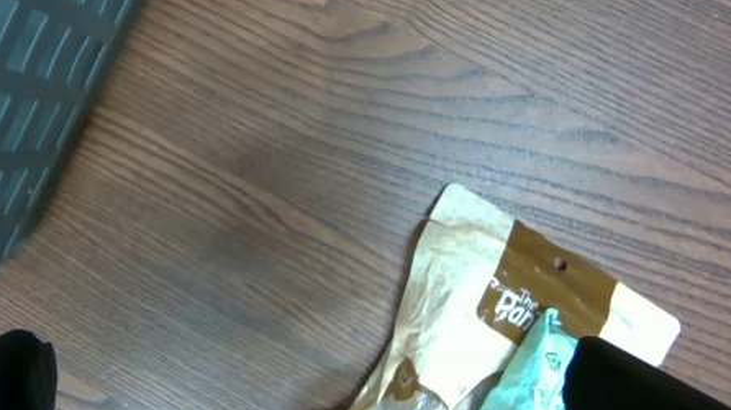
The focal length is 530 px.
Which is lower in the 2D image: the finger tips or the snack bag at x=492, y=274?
The finger tips.
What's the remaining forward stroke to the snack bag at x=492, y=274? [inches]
7.1 in.
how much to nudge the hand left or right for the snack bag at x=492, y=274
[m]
Right 0.111 m.
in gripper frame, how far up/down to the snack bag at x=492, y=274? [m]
Down 0.115 m.
